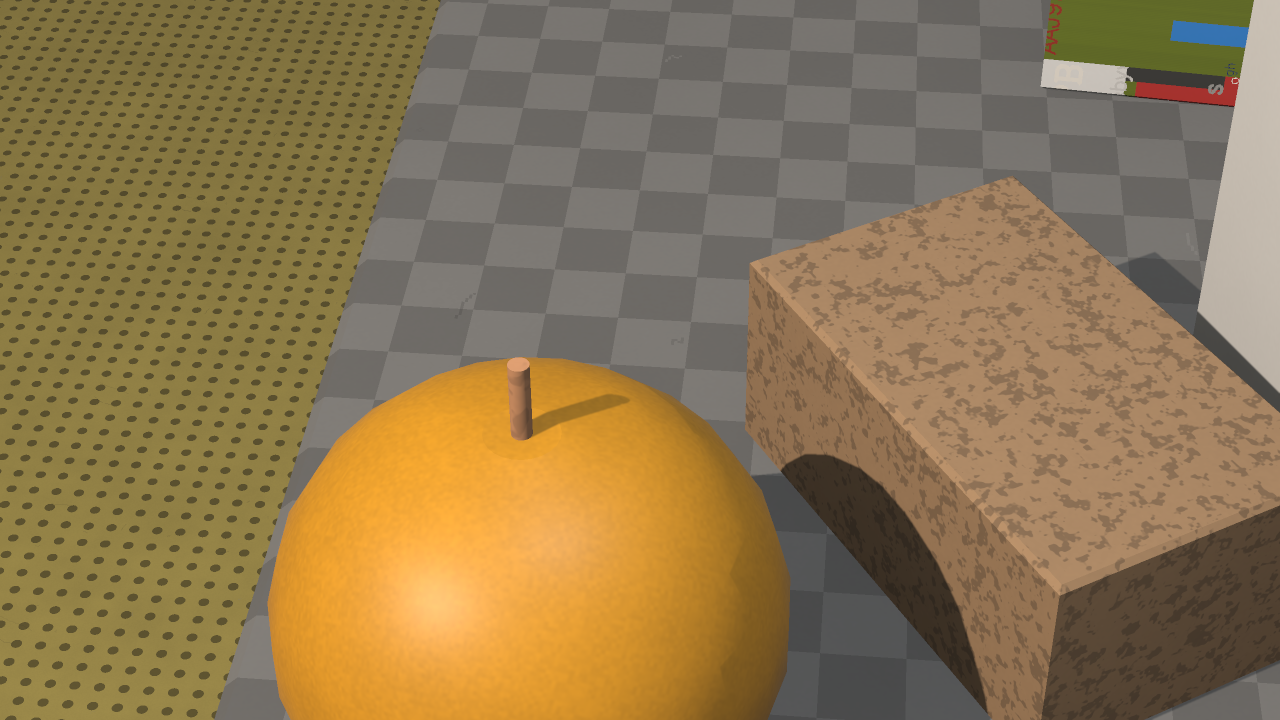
In this image, the depth of the spot at pixel 632,621 is roughly 26 cm.
The spot at pixel 692,365 is at a depth of 37 cm.
Between the spot at pixel 788,483 and the spot at pixel 1058,43, the object deeper in the scene is the spot at pixel 1058,43.
From the viewpoint of this photo, the spot at pixel 988,383 is 31 cm away.
